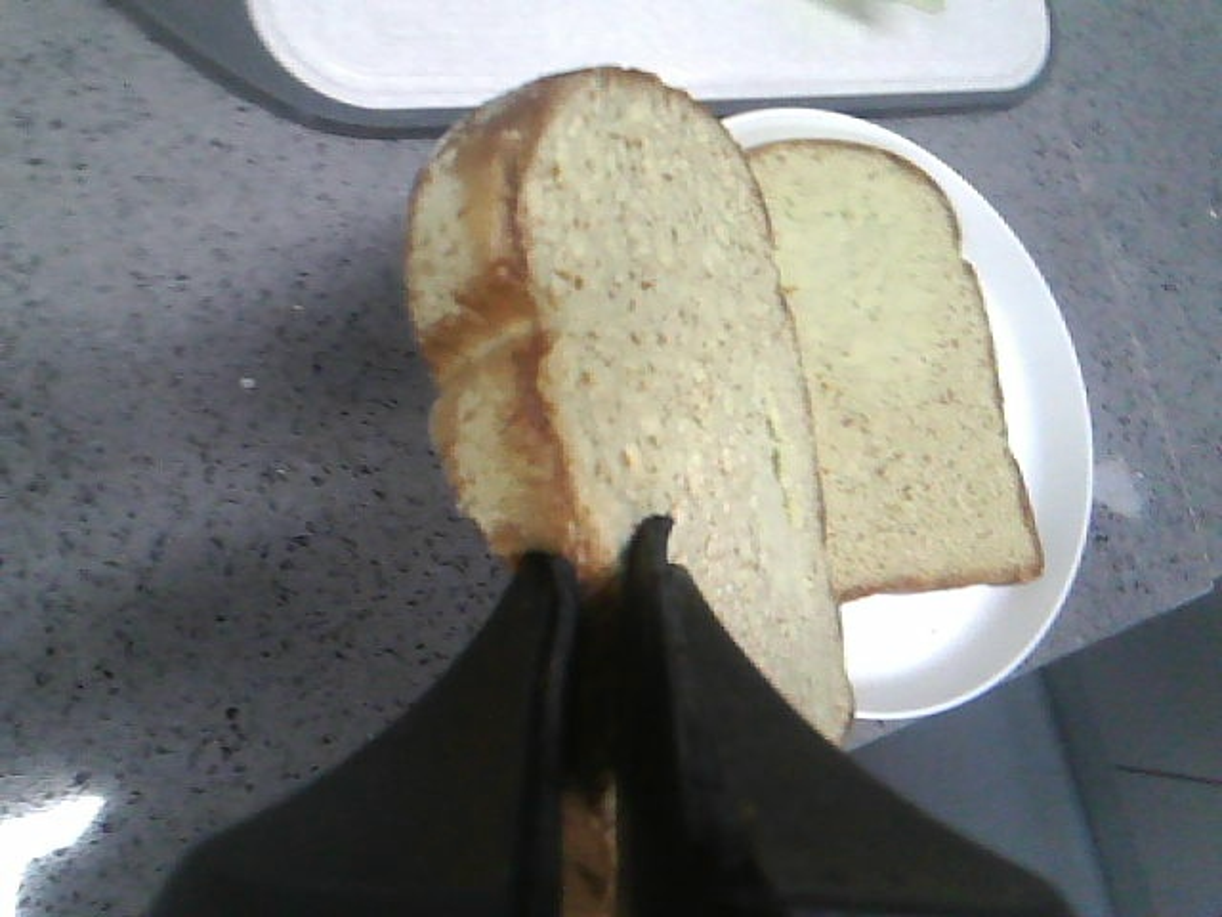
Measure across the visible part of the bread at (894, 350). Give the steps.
Physical size ≈ 13.9 cm
Endpoints: (854, 145), (941, 588)
Apparent size = √((941 - 854)² + (588 - 145)²) = 451 px
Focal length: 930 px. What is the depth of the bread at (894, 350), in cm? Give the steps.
Depth = focal length × physical size / apparent size = 930 × 13.9 / 451 = 28.7 cm
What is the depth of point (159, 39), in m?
0.240
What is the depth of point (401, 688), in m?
0.232
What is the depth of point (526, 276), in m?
0.114
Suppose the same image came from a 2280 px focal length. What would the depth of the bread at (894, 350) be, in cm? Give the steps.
Depth = focal length × physical size / apparent size = 2280 × 13.9 / 451 = 70.3 cm
